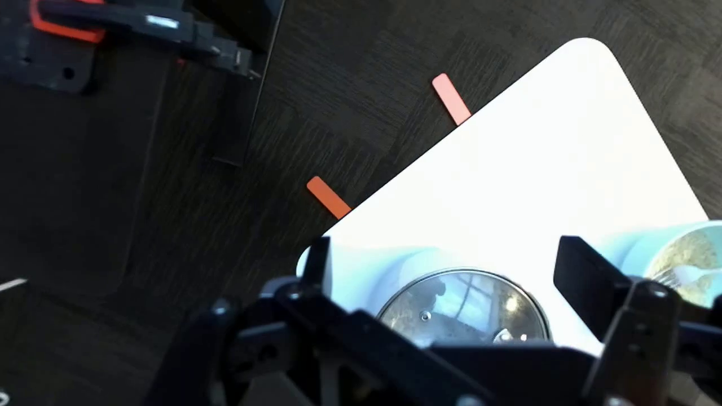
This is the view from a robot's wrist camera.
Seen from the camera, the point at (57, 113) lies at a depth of 29 centimetres.
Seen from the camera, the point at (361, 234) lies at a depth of 46 centimetres.
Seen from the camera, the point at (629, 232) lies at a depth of 48 centimetres.
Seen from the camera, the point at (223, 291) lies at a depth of 133 centimetres.
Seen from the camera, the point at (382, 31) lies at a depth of 118 centimetres.
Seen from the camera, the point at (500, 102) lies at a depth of 44 centimetres.
